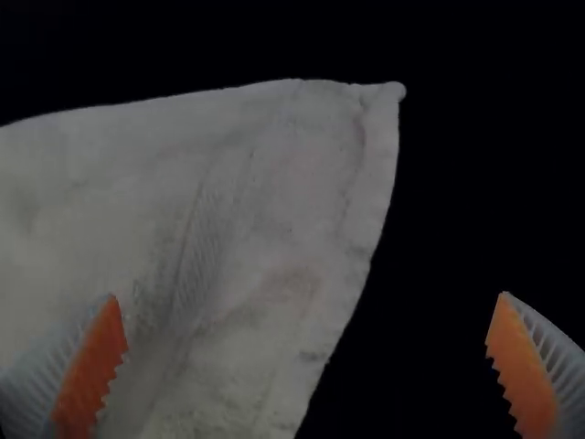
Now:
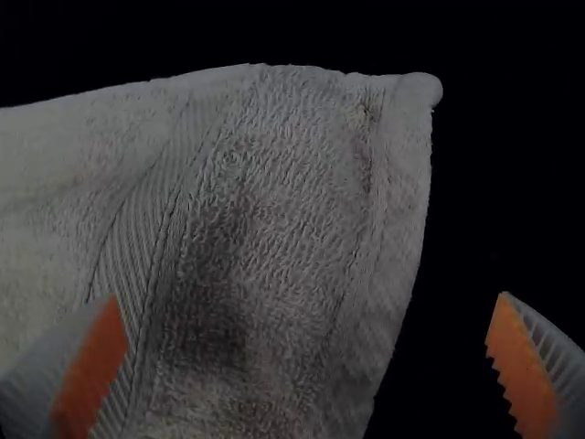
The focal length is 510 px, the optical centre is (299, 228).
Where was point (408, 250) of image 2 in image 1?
[387, 177]
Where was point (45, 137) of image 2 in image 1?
[139, 123]
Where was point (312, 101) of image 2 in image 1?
[329, 97]
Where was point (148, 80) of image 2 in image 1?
[219, 87]
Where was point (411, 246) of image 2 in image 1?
[389, 175]
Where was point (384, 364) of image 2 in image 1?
[375, 243]
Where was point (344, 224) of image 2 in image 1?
[349, 163]
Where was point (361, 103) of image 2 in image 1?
[358, 98]
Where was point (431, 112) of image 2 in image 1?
[400, 101]
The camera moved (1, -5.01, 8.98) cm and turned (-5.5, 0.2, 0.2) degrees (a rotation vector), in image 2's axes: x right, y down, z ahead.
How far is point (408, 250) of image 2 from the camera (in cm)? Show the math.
Same point in image 1: (387, 177)
Lens distortion: small
Corrected for the turn = (387, 177) rotated by (5.5, -0.2, -0.2) degrees = (386, 127)
Shift in y = 127 - 250 = -123 px
Pixels from centre = 127 - 228 = -101 px
Depth = (focal length * move down - pixels from centre * move ahead) / shift = (510 * (-5.01) - (-101) * 8.98) / (-123) = (-2555.1 - (-906.98)) / (-123) = -1648.12 / (-123) = 13.4 cm
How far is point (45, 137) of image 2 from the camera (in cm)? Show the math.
Same point in image 1: (139, 123)
Lens distortion: too large to triangulate
Depth by eye ≈ 18.0 cm
